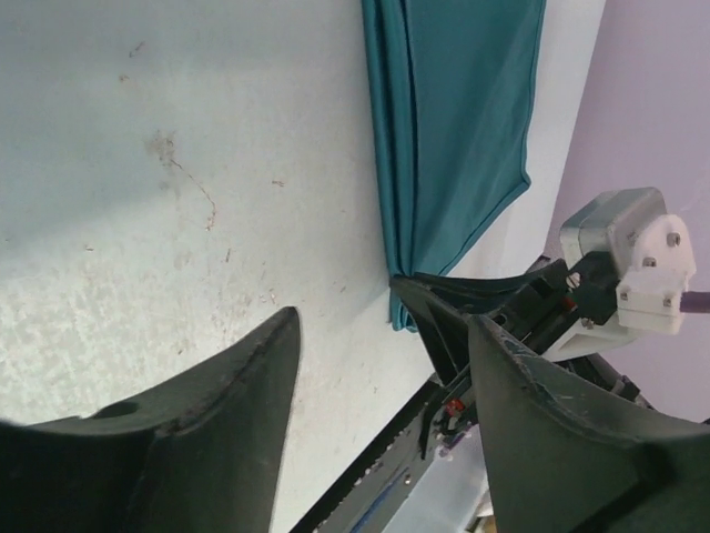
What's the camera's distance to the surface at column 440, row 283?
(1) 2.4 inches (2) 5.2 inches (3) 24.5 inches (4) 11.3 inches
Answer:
4
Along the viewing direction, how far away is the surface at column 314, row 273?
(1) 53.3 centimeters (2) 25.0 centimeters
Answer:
2
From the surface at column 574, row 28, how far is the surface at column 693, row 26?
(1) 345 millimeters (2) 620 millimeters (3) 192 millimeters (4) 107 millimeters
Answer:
3
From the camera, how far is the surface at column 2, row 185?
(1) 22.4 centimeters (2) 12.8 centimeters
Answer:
2
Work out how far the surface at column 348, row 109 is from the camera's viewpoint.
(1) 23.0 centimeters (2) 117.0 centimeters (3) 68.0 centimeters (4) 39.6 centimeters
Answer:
1
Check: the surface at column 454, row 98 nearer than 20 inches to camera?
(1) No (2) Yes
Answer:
2
